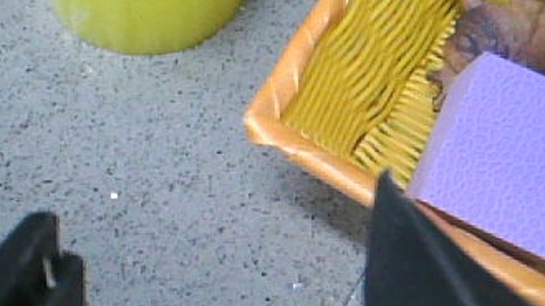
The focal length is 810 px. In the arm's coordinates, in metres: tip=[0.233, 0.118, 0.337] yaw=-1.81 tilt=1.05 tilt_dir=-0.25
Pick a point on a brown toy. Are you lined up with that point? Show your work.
Brown toy: pixel (532, 28)
Going straight down, the gripper lands: below the picture
Gap right in the picture ≈ 0.142 m
Gap up in the picture ≈ 0.186 m
Picture right, in the arm's axes = (cos(yaw), sin(yaw)) = (cos(-1.81), sin(-1.81)) = (-0.237, -0.972)
Picture up, in the arm's axes = (-sin(yaw), cos(yaw)) = (0.972, -0.237)
Move = gap right × picture right + gap up × picture up = 0.142 × (-0.237, -0.972) + 0.186 × (0.972, -0.237) = (0.147, -0.182) m
New position = tip + move = (0.233, 0.118) + (0.147, -0.182) = (0.380, -0.064) m
Distance to move = √(0.147² + (-0.182)²) = 0.234 m
Lined up (within 0.02 m)? 0.234 ≥ 0.02, so no
